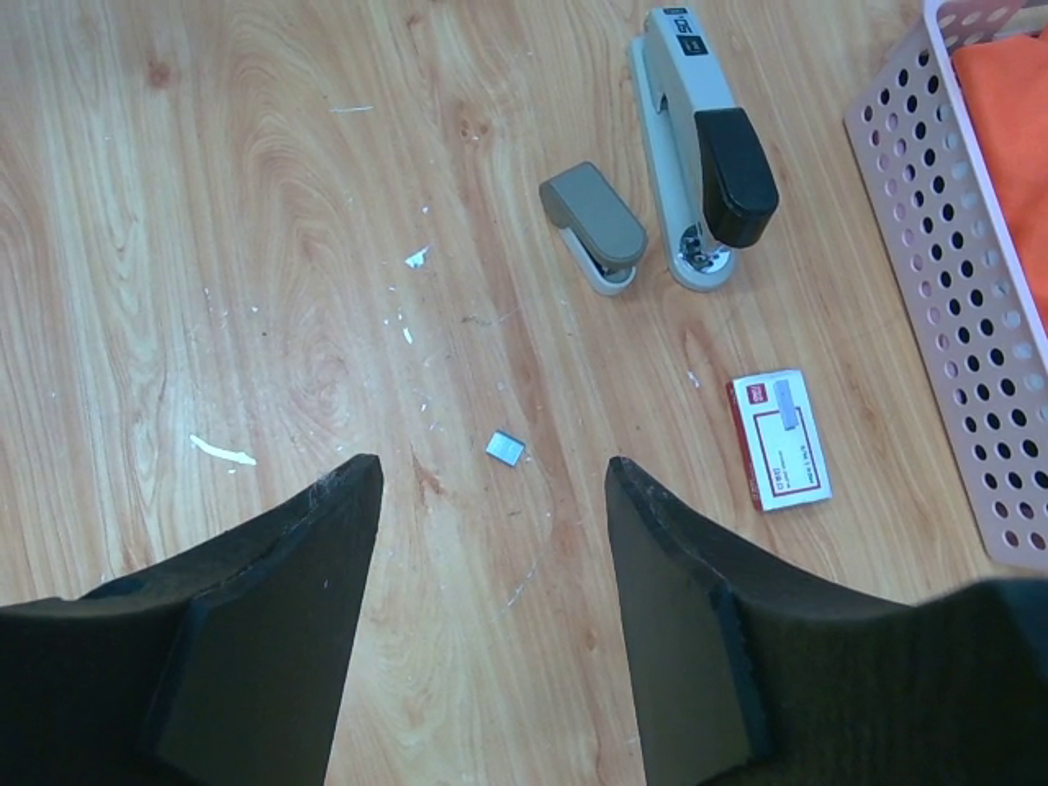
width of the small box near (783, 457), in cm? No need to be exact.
That'd be about 4 centimetres.
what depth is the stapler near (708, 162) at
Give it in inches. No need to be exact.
About 12 inches from the camera.
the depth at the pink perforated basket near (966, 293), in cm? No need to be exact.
The camera is 31 centimetres from the pink perforated basket near (966, 293).
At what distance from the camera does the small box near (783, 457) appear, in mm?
The small box near (783, 457) sits about 324 millimetres away.
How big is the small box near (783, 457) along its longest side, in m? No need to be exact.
0.07 metres or so.
